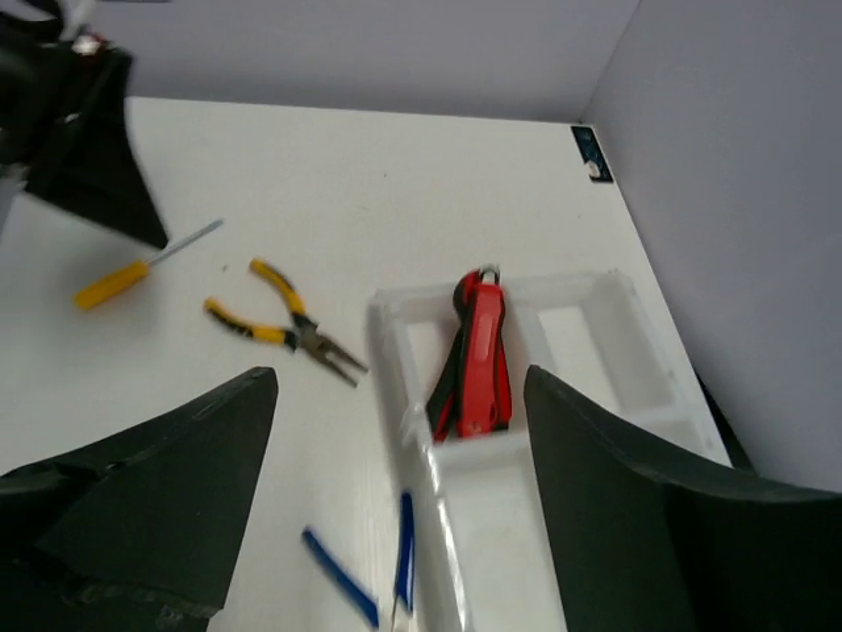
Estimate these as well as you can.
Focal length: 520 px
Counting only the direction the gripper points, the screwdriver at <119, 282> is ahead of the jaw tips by 9.7 inches.
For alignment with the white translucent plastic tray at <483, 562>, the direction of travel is right.
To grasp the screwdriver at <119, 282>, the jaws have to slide left.
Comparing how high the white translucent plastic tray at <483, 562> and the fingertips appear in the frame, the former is lower.
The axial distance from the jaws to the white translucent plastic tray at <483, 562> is 1.3 inches.
